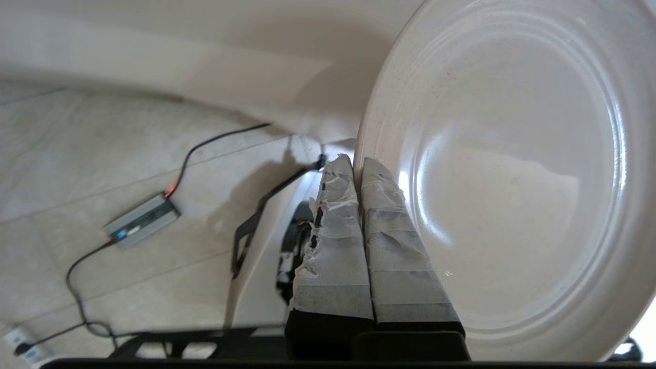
the spot at (x=310, y=42) distance from lens = 57.3 centimetres
further back: the spot at (x=597, y=145) or the spot at (x=185, y=163) = The spot at (x=185, y=163)
further back: the spot at (x=58, y=242) or the spot at (x=337, y=112) = The spot at (x=58, y=242)
straight-line distance the spot at (x=337, y=112) to the spot at (x=171, y=273) = 92.1 centimetres
the spot at (x=162, y=190) distance from viewpoint = 113.7 centimetres
